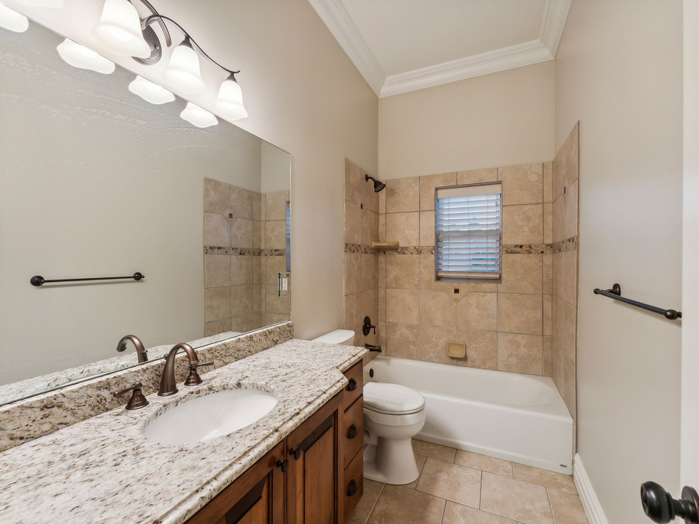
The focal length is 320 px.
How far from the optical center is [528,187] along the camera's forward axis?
2.58m

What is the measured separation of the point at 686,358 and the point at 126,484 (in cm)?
98

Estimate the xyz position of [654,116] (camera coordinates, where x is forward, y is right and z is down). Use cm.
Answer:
(103, 96, -46)

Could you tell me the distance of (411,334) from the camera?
2.95 meters

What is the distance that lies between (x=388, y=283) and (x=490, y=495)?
1699 millimetres

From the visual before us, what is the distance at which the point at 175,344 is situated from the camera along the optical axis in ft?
3.83

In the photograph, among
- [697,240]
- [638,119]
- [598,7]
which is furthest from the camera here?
[598,7]

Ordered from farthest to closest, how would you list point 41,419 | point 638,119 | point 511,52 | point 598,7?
point 511,52
point 598,7
point 638,119
point 41,419

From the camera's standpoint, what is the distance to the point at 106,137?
98 centimetres

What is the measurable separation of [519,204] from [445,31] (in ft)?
4.59

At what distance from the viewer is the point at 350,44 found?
2.39 metres

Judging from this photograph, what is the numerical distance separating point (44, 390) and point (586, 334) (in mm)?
2195

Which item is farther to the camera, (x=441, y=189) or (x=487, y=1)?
(x=441, y=189)

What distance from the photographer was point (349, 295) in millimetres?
2418

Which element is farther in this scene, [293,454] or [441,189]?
[441,189]

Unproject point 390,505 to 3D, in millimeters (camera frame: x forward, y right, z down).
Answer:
(1689, 212, 1267)

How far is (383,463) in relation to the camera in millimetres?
1920

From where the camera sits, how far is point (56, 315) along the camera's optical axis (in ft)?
2.85

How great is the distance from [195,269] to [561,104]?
2571 mm

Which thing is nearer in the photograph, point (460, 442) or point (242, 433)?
point (242, 433)

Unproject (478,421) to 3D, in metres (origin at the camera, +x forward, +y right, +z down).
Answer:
(2.15, 0.85, 1.05)

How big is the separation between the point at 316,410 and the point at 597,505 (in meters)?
1.50

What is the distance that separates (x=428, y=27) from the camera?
7.52 feet
